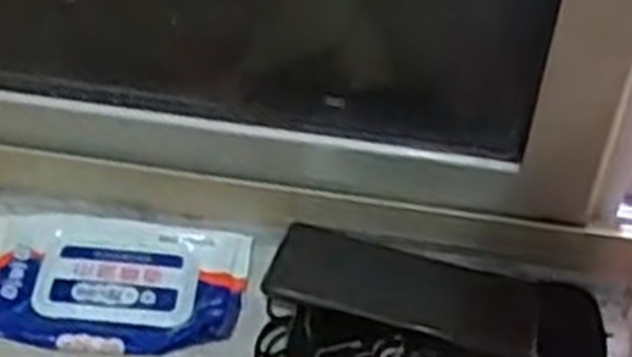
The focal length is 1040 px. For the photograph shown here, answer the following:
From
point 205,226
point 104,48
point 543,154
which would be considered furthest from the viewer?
point 104,48

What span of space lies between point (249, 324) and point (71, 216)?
0.140 m

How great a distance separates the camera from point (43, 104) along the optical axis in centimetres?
67.4

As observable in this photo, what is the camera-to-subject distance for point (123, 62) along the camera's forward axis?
3.981 ft

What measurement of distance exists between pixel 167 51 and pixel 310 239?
55.0 cm

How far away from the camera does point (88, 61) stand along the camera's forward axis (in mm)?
1233

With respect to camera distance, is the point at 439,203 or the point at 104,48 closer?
the point at 439,203

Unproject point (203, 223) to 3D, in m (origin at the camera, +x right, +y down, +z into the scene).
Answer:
(-0.075, 0.030, 0.704)

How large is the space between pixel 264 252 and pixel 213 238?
3.6 cm

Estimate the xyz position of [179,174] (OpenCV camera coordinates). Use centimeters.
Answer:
(-8.8, -0.2, 68.3)

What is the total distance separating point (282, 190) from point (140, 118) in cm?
10.1

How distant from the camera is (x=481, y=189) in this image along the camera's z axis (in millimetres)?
653

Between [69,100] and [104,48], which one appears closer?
[69,100]

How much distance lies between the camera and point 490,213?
661 mm

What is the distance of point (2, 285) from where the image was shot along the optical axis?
26.17 inches

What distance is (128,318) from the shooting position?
25.65 inches

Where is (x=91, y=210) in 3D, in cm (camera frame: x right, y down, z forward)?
(-15.1, 2.2, 71.5)

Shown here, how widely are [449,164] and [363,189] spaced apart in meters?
0.058

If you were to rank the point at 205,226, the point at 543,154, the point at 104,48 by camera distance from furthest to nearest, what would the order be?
the point at 104,48, the point at 205,226, the point at 543,154

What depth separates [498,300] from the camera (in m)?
0.684

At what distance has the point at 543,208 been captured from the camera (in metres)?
0.660

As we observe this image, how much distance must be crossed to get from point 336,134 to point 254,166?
5.7 cm
